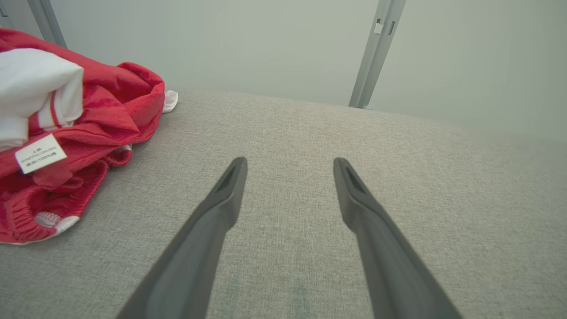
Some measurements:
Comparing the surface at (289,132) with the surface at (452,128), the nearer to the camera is the surface at (289,132).
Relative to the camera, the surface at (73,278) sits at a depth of 14.5 centimetres.
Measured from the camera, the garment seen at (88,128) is 17.9 centimetres away.
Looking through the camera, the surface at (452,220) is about 21.0 centimetres away.
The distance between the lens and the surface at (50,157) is 14.6 centimetres.
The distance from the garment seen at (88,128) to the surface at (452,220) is 34.5 centimetres.
